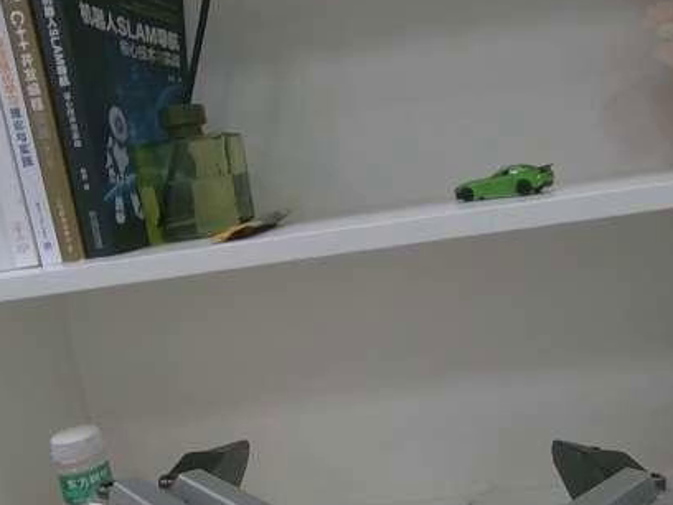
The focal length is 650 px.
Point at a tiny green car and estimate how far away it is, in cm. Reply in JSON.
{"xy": [518, 180], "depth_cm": 51.9}
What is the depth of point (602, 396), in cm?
72.4
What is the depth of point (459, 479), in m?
0.752
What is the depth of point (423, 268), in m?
0.705
